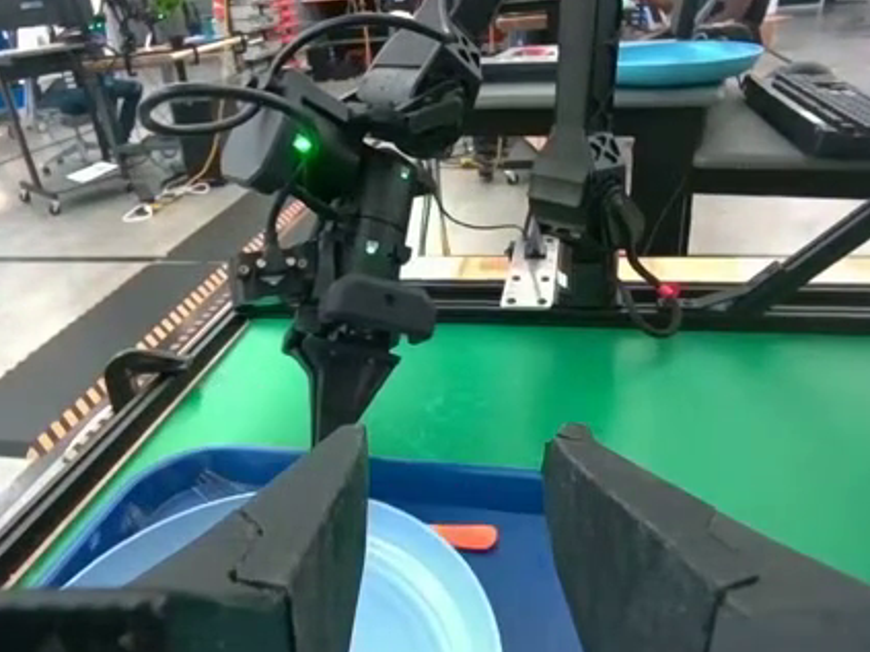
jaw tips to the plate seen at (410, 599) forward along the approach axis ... 20 centimeters.
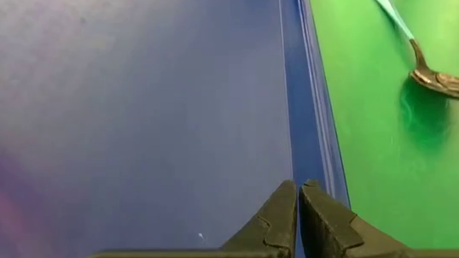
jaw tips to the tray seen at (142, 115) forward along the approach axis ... 7 centimeters.
